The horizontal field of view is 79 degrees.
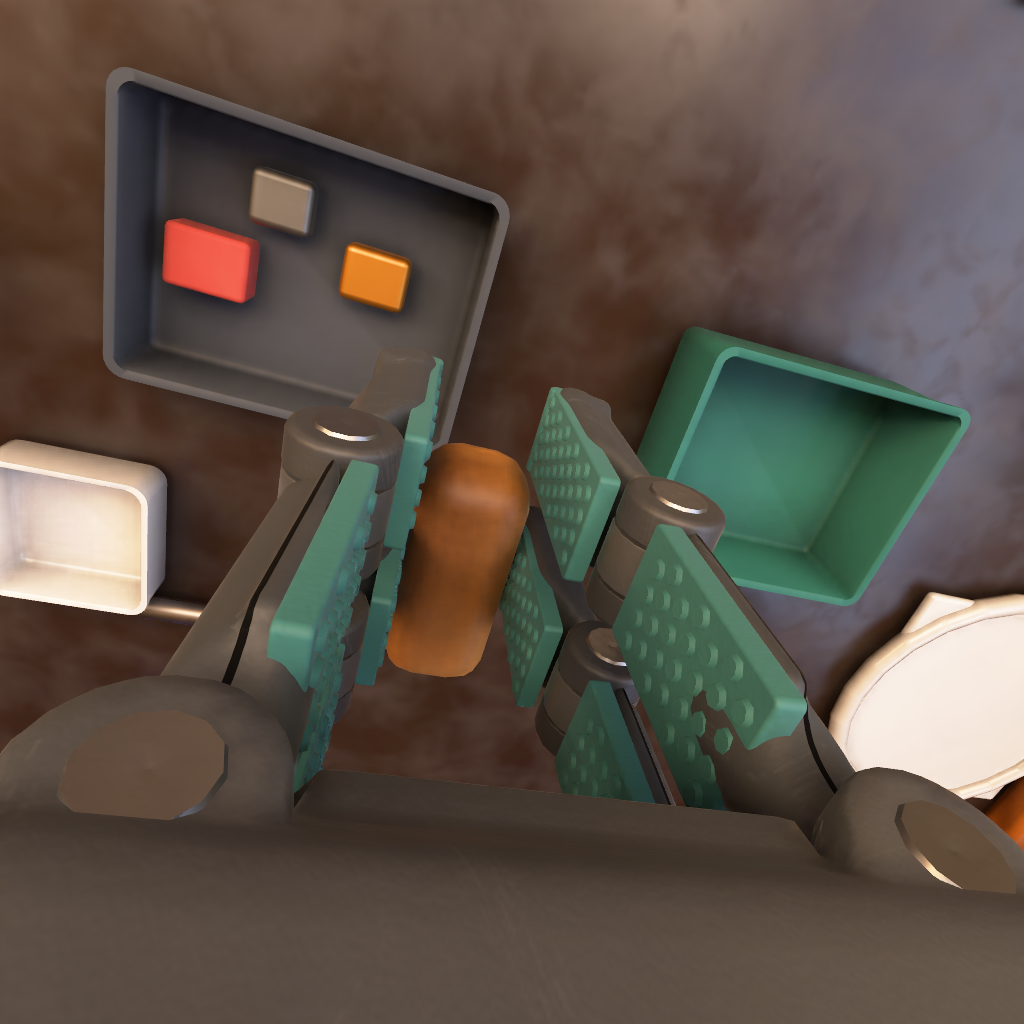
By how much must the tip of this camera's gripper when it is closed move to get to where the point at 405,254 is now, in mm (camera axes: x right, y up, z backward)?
(-49, 138, -203)

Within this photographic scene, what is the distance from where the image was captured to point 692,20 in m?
0.30

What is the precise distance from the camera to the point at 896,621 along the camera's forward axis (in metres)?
0.49

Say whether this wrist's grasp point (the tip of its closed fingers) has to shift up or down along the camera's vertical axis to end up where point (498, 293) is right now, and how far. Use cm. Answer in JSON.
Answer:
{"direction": "up", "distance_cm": 12.3}

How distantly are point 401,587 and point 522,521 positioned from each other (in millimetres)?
30

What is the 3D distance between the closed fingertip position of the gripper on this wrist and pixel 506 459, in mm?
14

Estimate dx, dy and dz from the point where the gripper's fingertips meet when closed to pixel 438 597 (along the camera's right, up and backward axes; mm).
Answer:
(-7, -18, -3)

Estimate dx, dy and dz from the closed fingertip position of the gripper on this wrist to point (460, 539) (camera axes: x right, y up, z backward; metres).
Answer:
(-0.002, -0.006, 0.004)

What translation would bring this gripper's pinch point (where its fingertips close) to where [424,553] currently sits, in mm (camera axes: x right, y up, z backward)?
(-10, -9, 2)

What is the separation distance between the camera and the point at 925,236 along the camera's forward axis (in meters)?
0.35

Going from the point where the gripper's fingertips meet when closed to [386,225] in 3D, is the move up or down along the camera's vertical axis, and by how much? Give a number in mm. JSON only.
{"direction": "up", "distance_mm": 150}

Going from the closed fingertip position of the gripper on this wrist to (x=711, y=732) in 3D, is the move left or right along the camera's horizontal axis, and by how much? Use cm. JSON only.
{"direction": "right", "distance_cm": 3.0}

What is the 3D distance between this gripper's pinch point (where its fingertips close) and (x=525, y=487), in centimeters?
1.2

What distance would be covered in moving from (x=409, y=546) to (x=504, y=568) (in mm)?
21

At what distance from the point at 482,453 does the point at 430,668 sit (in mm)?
51

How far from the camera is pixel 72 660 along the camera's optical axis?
1.459ft

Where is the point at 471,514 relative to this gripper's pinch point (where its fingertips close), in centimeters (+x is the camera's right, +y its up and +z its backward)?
(0.0, 0.0, 0.6)

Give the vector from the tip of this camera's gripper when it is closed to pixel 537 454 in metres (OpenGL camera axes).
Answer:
(0.014, 0.012, -0.006)

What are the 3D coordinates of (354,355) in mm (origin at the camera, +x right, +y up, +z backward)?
(-90, 89, -355)

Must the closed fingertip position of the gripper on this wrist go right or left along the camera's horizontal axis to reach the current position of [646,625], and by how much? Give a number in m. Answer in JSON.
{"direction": "right", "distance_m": 0.026}
